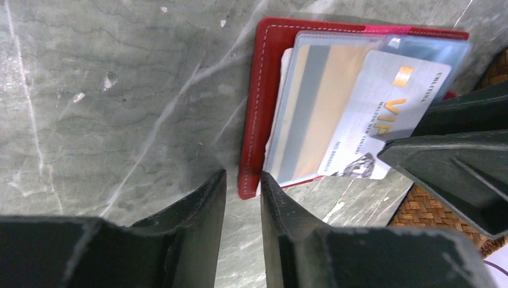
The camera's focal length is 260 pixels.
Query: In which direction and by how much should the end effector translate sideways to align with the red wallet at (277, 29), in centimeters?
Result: Right: 1.6 centimeters
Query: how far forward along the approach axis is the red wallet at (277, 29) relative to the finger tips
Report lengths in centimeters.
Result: 2.9 centimeters
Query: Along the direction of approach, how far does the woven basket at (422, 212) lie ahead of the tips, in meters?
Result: 0.046 meters
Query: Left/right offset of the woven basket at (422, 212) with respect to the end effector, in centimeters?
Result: Right: 19.7 centimeters
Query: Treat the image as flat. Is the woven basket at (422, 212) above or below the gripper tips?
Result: Below
